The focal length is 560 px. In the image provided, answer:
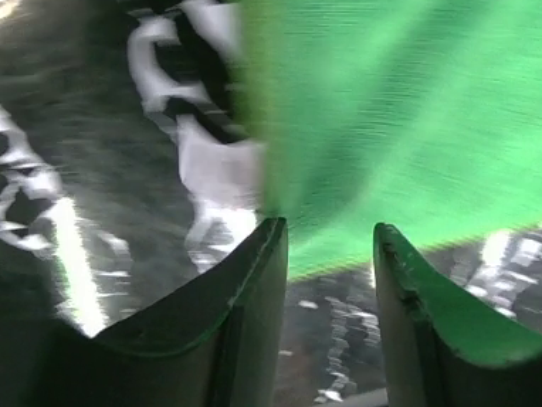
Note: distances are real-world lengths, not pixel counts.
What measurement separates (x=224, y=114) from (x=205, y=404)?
3.58 inches

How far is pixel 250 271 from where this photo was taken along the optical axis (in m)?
0.105

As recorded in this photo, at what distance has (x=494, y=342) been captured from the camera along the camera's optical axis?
69mm

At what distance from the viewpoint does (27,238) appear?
0.153m

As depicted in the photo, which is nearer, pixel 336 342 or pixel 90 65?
pixel 90 65

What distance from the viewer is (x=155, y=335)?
7.5 centimetres

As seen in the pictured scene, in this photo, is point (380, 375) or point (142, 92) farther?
point (380, 375)

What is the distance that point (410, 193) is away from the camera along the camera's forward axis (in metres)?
0.163

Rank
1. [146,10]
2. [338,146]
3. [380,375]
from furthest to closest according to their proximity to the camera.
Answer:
[380,375] > [338,146] > [146,10]

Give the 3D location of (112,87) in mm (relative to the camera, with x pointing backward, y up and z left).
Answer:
(-128, 26, 35)

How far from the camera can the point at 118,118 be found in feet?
0.440

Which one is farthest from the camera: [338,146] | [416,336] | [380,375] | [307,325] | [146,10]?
[380,375]

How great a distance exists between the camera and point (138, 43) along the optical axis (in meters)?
0.122

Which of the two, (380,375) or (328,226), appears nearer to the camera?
(328,226)

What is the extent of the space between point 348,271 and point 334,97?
0.080 metres

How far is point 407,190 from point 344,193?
2.0 centimetres

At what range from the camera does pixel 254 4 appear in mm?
119

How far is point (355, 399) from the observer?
0.876 ft

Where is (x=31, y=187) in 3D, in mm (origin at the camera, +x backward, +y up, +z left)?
(-142, 4, 58)

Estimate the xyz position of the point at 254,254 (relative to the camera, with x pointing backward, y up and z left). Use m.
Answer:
(-0.115, -0.010, 0.003)

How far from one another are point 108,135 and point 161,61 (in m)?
0.023

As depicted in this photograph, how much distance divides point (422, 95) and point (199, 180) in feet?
0.209

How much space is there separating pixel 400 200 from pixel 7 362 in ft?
0.460
